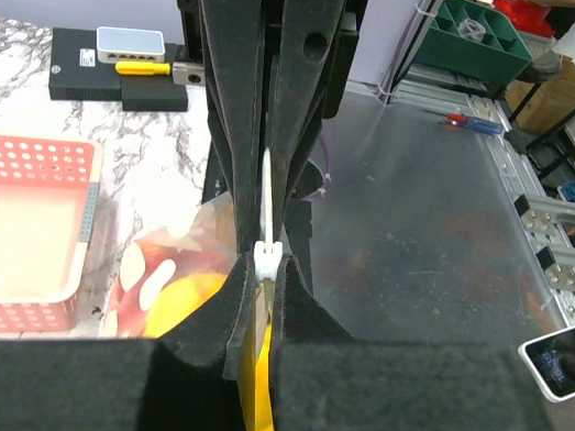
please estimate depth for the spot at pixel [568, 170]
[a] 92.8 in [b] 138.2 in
a
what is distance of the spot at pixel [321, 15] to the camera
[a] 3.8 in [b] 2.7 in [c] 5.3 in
c
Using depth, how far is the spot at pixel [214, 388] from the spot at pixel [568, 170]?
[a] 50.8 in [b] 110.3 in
b
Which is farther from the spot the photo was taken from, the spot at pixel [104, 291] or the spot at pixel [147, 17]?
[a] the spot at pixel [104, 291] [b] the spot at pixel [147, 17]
b
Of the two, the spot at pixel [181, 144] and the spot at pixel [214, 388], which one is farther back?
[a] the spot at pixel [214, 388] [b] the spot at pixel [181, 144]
b
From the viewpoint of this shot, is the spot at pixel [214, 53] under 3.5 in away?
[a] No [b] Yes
a
